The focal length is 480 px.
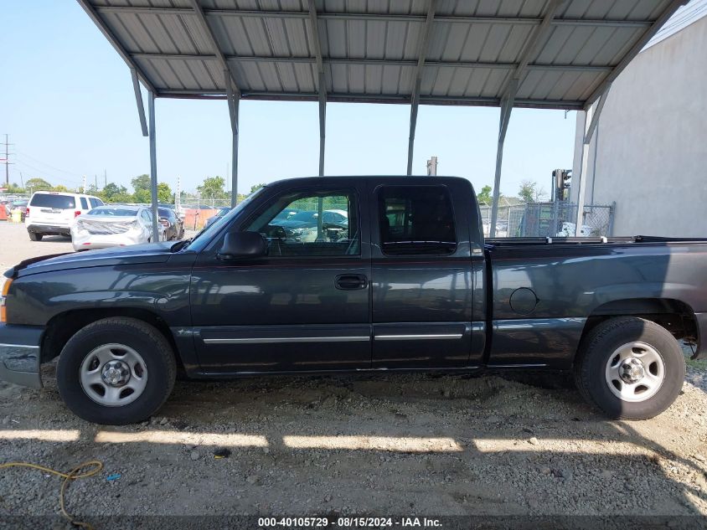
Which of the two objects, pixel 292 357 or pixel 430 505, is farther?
pixel 292 357

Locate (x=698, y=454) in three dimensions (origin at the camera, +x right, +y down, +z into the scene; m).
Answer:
(2.40, 1.32, 3.33)

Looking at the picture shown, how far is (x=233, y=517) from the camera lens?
2610mm

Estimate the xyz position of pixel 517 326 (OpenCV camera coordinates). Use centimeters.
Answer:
(124, 47, 363)

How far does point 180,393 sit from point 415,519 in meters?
2.49

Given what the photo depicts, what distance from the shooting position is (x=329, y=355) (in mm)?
3611

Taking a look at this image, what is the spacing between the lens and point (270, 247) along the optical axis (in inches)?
142

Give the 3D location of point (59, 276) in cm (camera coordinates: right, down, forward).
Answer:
(-215, 9, 351)

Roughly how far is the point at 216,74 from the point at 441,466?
6.68 meters

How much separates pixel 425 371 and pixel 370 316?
665 mm

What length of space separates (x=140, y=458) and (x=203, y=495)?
666 millimetres

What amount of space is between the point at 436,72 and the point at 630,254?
4.75 meters

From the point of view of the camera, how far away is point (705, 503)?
276 centimetres

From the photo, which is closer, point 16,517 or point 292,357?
point 16,517

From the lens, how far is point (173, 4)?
20.4 feet

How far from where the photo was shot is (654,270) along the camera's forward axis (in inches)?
143

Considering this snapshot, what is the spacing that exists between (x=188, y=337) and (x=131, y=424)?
0.80 metres

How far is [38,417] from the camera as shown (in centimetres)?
371

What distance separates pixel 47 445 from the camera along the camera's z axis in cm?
331

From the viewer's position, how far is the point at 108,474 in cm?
299

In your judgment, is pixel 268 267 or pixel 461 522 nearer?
pixel 461 522
